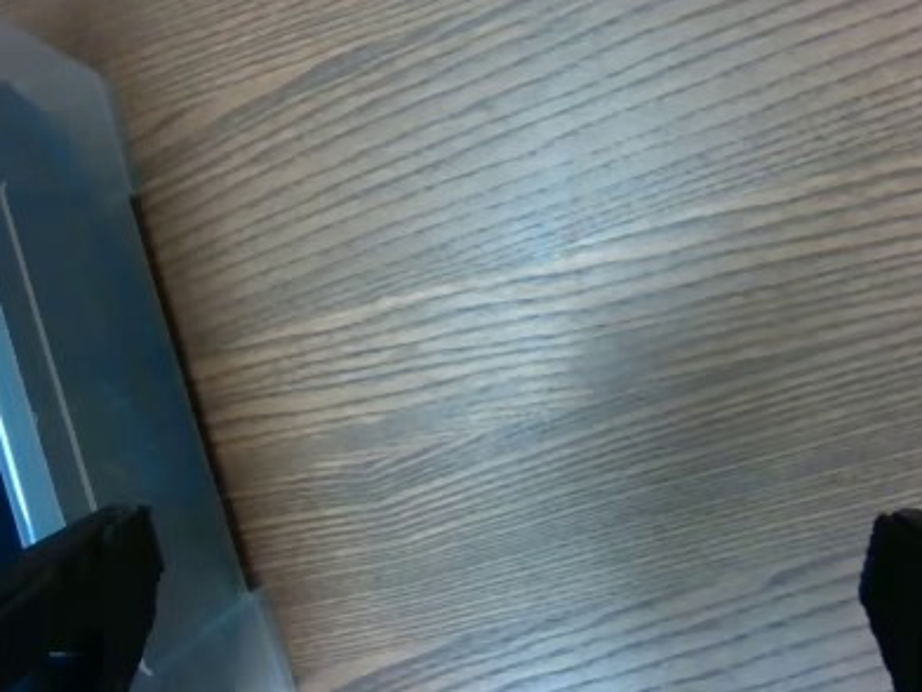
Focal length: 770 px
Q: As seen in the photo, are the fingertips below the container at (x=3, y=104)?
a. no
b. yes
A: b. yes
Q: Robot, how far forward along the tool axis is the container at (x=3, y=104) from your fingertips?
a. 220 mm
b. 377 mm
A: a. 220 mm
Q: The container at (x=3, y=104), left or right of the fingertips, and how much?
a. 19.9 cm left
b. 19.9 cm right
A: a. 19.9 cm left
